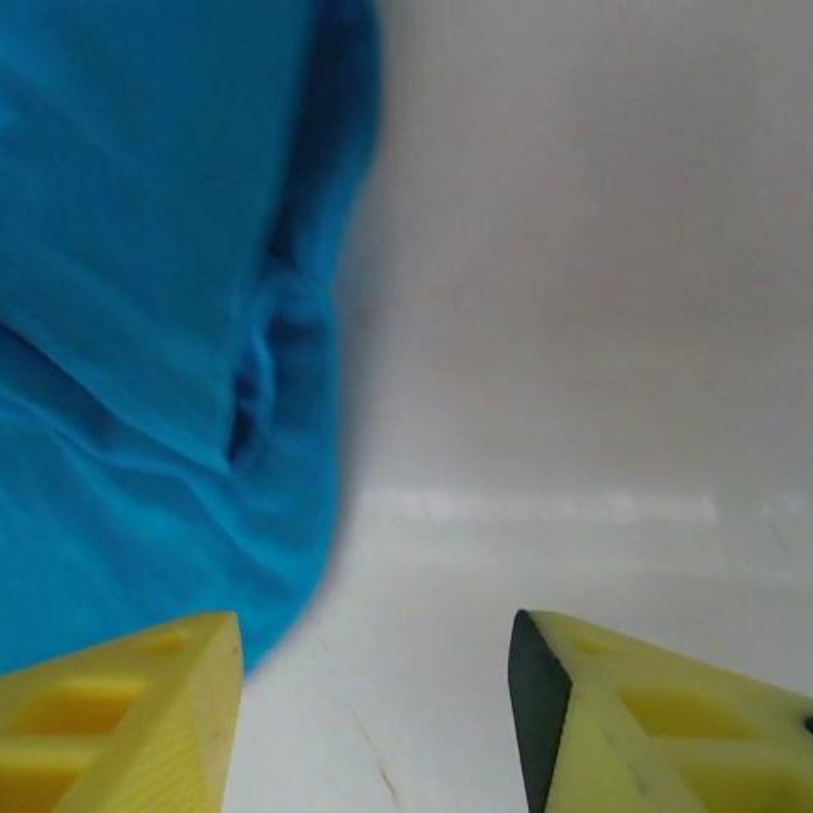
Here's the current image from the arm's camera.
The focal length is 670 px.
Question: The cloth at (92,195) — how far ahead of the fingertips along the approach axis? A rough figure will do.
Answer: Approximately 3 inches.

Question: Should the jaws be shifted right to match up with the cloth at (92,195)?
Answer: no

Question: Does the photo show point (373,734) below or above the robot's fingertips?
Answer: Point (373,734) appears below the robot's fingertips in the photo.

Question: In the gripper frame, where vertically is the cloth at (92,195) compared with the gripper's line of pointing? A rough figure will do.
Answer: Move 2 inches up.

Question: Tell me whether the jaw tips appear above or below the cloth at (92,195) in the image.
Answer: In the image, the jaw tips are below the cloth at (92,195).

